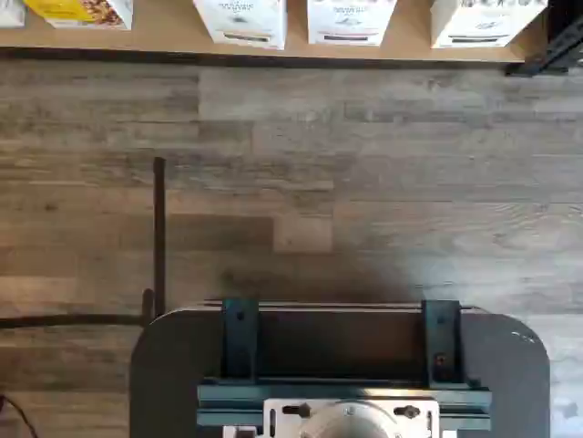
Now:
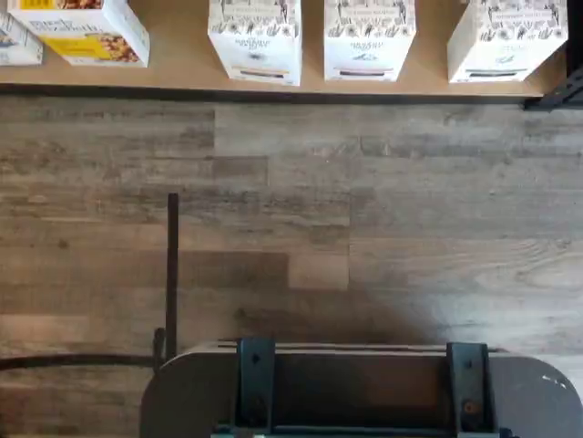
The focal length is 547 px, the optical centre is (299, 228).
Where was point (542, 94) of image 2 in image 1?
[523, 60]
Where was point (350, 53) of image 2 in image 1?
[333, 17]
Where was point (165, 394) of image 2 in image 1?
[154, 350]
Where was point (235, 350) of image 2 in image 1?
[220, 308]
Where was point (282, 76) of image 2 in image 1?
[267, 39]
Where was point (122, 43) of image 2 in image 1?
[105, 6]
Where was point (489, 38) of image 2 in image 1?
[470, 4]
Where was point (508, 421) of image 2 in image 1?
[478, 372]
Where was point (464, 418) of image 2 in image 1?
[436, 369]
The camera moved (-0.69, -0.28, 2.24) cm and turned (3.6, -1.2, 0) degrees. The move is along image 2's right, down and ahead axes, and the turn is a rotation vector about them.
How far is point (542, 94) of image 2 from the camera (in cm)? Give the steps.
Match in image 1: (523, 60)
Lens distortion: small
With the camera's turn undone = (523, 60) rotated by (-3.6, 1.2, 0) degrees = (533, 96)
Disparity in x = 533 - 542 = -9 px, too small to triangulate
Estimated depth ≈ 90.6 cm
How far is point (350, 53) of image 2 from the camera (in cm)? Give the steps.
Match in image 1: (333, 17)
Lens distortion: small
With the camera's turn undone = (333, 17) rotated by (-3.6, 1.2, 0) degrees = (344, 55)
Disparity in x = 344 - 350 = -6 px, too small to triangulate
Estimated depth ≈ 79.1 cm
